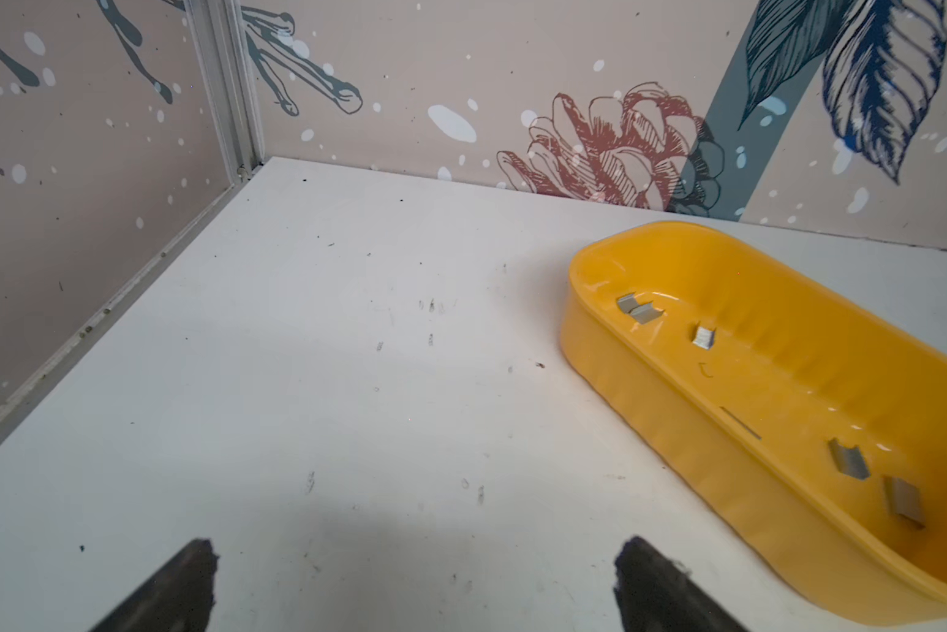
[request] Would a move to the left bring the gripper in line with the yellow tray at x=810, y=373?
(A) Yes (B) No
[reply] (B)
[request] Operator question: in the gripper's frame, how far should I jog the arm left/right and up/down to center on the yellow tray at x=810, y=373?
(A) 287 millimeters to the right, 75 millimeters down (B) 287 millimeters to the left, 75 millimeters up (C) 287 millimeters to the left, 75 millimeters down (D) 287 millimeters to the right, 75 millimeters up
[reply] (A)
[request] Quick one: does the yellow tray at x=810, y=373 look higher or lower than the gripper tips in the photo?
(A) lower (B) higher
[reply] (B)
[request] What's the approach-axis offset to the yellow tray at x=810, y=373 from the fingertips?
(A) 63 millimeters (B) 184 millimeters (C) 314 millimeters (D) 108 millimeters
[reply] (B)
